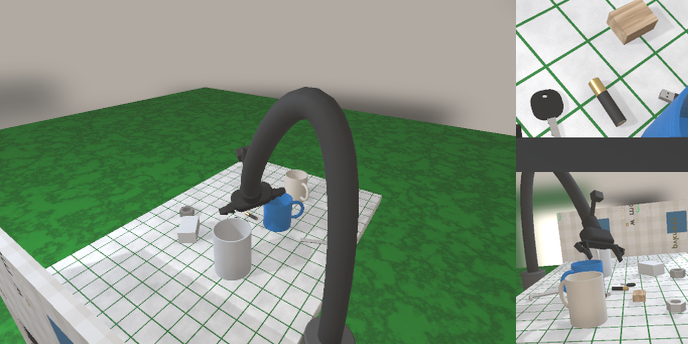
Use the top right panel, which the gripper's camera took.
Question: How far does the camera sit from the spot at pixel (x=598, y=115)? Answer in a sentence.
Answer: It's about 0.260 metres away.

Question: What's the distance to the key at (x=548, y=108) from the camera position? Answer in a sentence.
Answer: That's 0.252 metres.

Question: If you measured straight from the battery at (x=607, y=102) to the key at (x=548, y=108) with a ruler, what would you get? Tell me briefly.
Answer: roughly 0.047 metres

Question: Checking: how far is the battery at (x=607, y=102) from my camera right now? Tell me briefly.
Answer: 0.255 metres.

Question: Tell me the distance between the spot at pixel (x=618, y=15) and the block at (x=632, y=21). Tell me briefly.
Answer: 0.014 metres or so.

